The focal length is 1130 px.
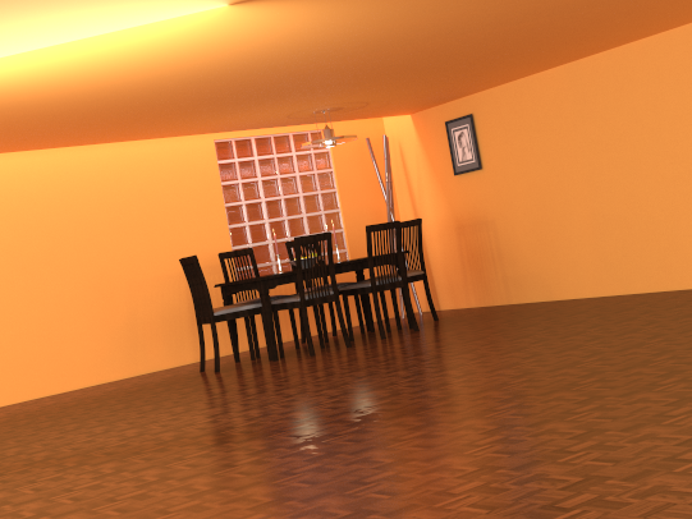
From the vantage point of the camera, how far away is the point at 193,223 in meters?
9.11

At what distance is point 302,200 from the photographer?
31.7ft

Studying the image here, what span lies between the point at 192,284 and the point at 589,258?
2837 millimetres

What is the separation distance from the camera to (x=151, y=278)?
29.2 ft

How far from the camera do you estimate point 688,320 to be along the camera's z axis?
5.71 m

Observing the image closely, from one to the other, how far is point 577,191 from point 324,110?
1.98m

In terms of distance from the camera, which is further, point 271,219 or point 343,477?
point 271,219

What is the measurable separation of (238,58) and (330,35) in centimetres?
53

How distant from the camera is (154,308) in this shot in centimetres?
887

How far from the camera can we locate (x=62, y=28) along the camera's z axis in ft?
14.9

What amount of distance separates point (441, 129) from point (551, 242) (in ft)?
5.02

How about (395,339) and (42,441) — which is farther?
(395,339)

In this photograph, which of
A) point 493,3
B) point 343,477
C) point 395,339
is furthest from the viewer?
point 395,339

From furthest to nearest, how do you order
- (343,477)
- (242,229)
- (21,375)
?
(242,229) → (21,375) → (343,477)

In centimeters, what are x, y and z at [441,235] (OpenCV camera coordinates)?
(82, -20, 966)

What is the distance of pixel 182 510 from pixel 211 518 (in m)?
0.21

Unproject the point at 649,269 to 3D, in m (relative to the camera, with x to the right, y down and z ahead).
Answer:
(2.09, 0.07, 7.71)

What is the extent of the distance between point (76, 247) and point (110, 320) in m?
0.60

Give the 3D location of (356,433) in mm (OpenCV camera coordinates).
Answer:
(41, 628, 4168)

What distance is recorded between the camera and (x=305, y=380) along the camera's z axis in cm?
628

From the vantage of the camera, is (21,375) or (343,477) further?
(21,375)

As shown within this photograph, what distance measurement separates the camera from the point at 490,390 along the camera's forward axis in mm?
4597

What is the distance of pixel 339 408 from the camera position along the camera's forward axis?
4.92 metres
